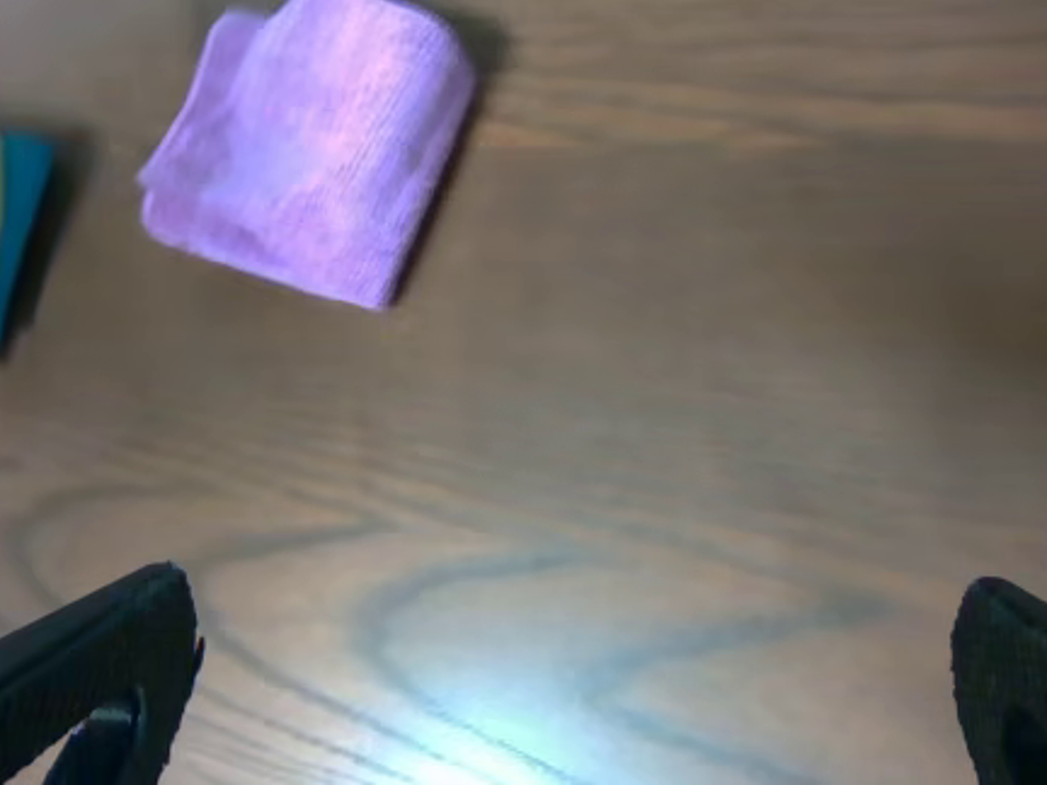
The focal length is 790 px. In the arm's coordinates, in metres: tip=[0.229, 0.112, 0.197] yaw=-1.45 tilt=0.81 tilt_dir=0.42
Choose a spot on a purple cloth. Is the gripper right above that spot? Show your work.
Purple cloth: pixel (292, 170)
Going straight down, the gripper lands at: (742, 625)
Gap right in the picture ≈ -0.187 m
Gap up in the picture ≈ 0.196 m
Picture right, in the arm's axes = (cos(yaw), sin(yaw)) = (cos(-1.45), sin(-1.45)) = (0.121, -0.993)
Picture up, in the arm's axes = (-sin(yaw), cos(yaw)) = (0.993, 0.121)
Move = gap right · picture right + gap up · picture up = -0.187 · (0.121, -0.993) + 0.196 · (0.993, 0.121) = (0.172, 0.209) m
Goal = tip + move = (0.229, 0.112) + (0.172, 0.209) = (0.401, 0.321) m
Length of the move = √(0.172² + 0.209²) = 0.271 m
Lined up (within 0.02 m)? 0.271 ≥ 0.02, so no
